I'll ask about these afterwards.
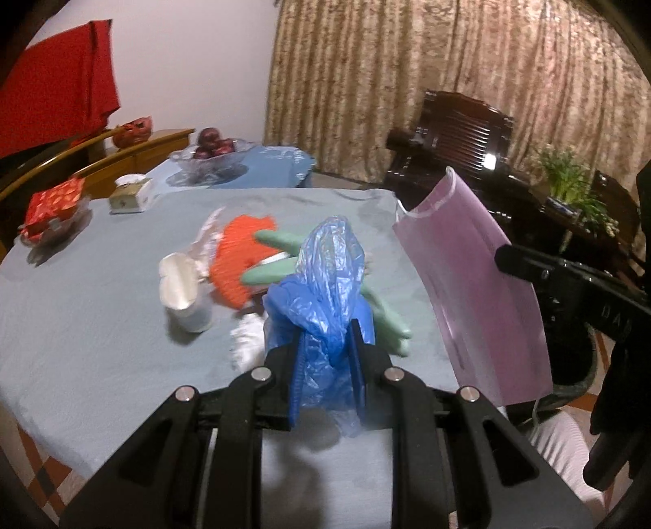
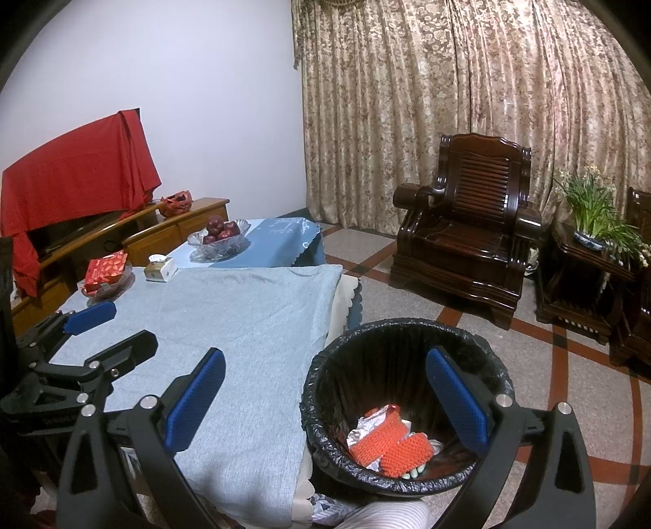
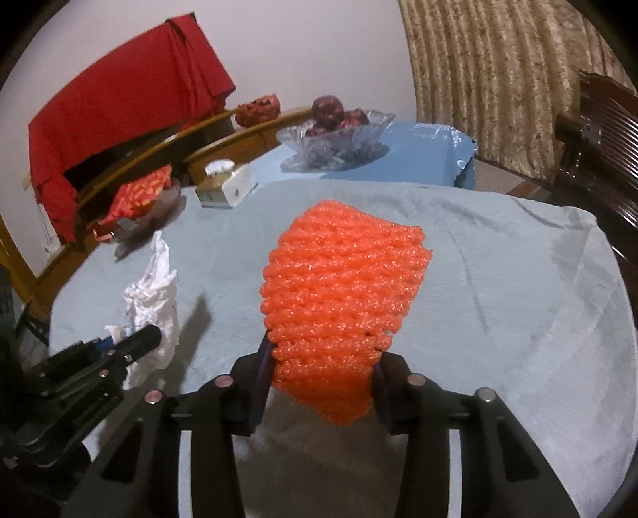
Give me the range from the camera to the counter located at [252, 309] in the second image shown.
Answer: 586 mm
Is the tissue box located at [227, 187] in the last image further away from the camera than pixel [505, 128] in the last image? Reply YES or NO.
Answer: NO
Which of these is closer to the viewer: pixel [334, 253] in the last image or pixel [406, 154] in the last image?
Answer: pixel [334, 253] in the last image
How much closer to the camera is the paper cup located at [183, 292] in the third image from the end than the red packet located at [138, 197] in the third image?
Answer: 237 mm
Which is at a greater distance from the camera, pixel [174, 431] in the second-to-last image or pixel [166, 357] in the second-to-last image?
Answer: pixel [166, 357] in the second-to-last image
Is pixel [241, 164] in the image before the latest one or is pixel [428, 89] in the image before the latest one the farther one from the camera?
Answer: pixel [241, 164] in the image before the latest one
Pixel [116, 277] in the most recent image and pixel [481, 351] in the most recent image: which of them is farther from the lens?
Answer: pixel [116, 277] in the most recent image
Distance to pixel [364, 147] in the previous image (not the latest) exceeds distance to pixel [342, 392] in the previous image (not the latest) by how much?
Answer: 1652 mm
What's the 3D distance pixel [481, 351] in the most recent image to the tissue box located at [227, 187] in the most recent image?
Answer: 452 mm
